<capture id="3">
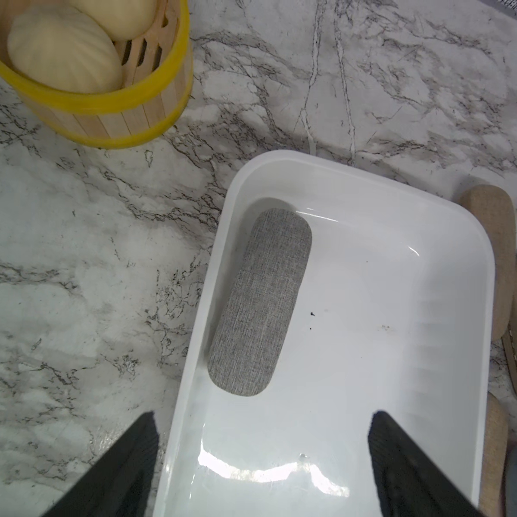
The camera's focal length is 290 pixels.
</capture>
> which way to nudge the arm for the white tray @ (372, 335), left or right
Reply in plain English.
Confirmed: right.
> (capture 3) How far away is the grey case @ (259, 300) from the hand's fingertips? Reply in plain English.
Close to 6.0 inches.
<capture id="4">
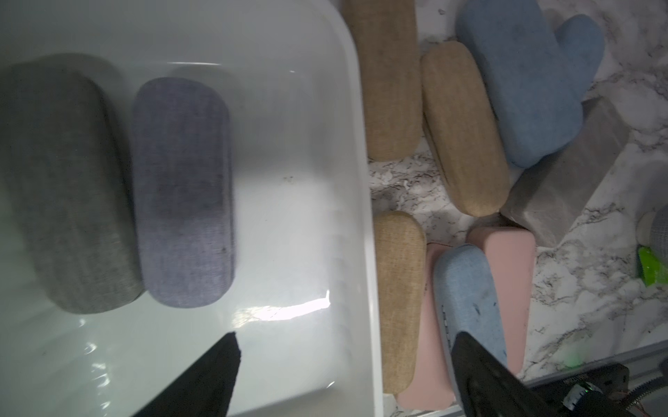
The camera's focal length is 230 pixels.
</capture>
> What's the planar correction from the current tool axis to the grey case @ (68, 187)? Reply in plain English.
Roughly 6.8 inches left and 1.3 inches up.
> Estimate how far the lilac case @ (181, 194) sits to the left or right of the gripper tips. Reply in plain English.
It's 4.3 inches left.
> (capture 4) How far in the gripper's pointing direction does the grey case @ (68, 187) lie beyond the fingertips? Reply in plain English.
3.0 inches forward.
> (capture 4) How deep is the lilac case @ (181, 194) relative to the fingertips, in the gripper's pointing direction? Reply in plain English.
3.4 inches.
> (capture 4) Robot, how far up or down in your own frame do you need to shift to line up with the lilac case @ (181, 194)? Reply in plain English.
You need 1.0 inches up.
